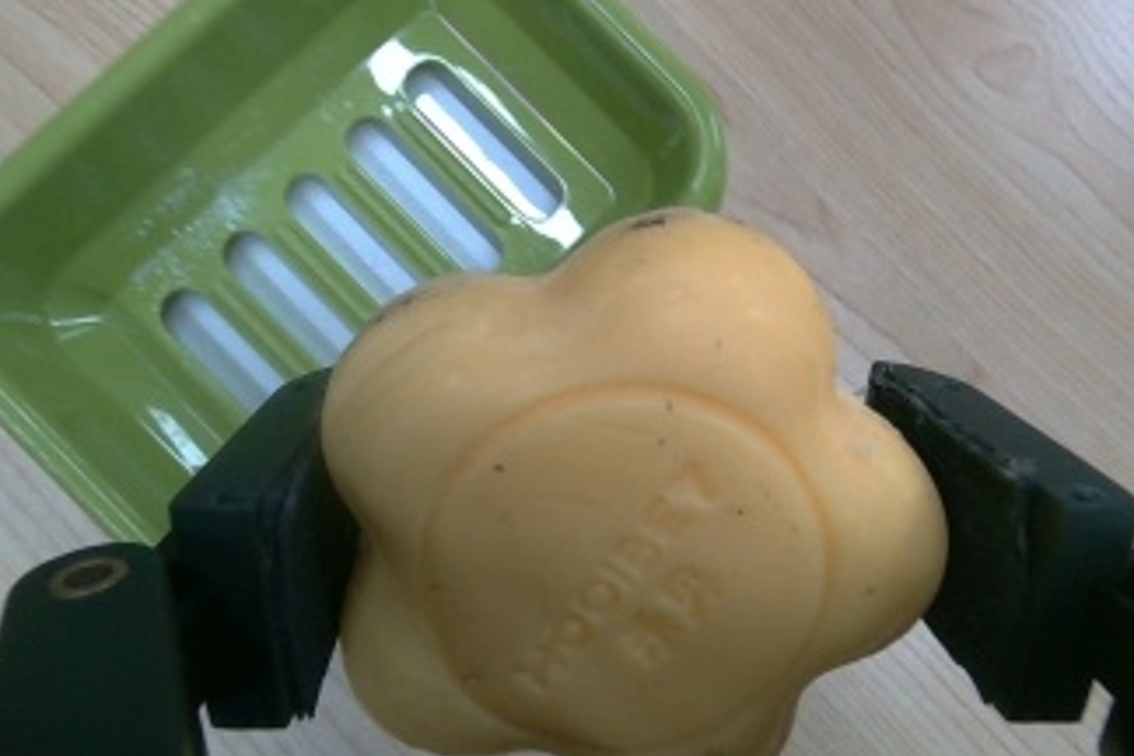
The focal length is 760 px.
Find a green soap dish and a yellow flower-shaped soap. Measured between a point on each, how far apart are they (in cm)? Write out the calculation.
Green soap dish: pixel (362, 131), depth ≈ 15.5 cm
Yellow flower-shaped soap: pixel (652, 516), depth ≈ 6.3 cm
Difference in the image plane ≈ 8.1 cm
Depth difference = 15.5 − 6.3 = 9.2 cm
Total distance = √(difference in the image plane² + depth difference²) = √(8.1² + 9.2²) = 12.3 cm
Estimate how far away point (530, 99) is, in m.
0.15
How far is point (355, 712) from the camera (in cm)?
16.0
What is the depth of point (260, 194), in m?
0.15
